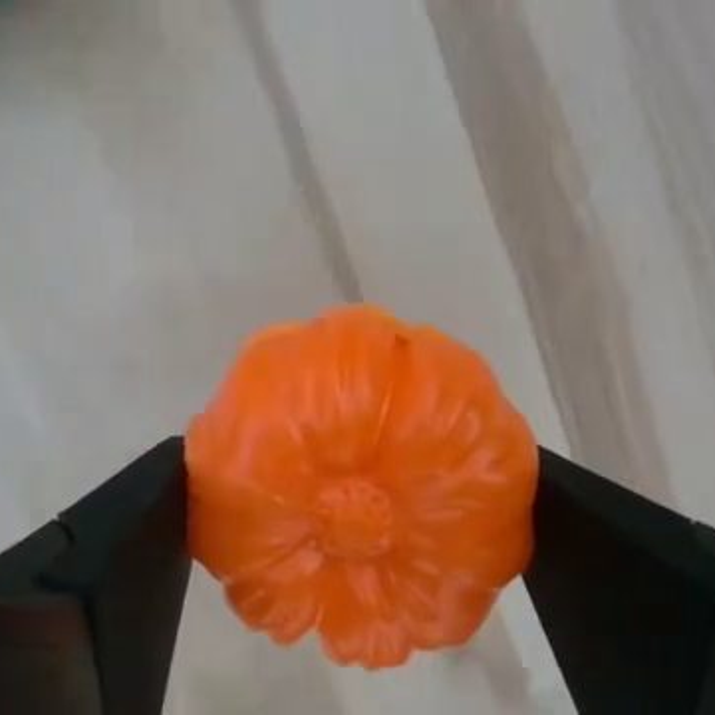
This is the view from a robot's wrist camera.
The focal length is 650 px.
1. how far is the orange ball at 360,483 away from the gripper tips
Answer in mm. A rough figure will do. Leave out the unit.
24
